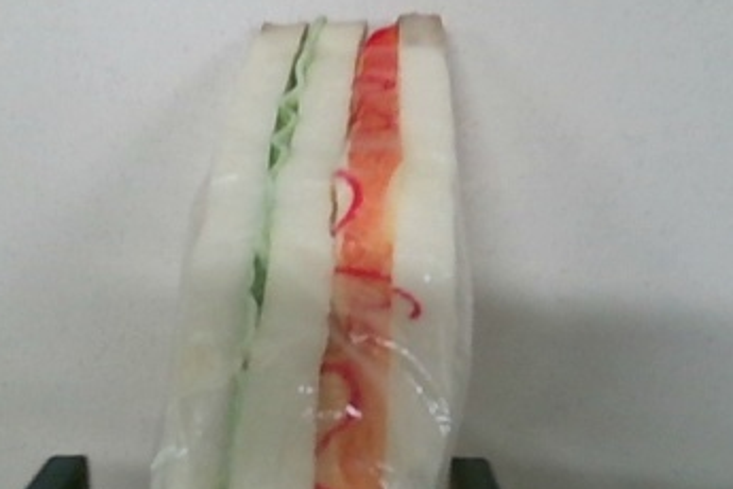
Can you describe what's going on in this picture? A wrapped sandwich with white bread and green and orange-red fillings is seen close up against a plain, pale surface. Dark tips, probably the gripper's fingers, show at the bottom edge on either side of it.
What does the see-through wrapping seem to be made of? Clear plastic film
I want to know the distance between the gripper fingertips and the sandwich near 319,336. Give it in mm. around 42 mm
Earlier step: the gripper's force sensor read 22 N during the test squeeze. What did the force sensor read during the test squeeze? 22 N
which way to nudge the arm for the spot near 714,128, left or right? right
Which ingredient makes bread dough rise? Yeast
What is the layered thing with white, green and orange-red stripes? It is a sandwich in a clear wrapper.
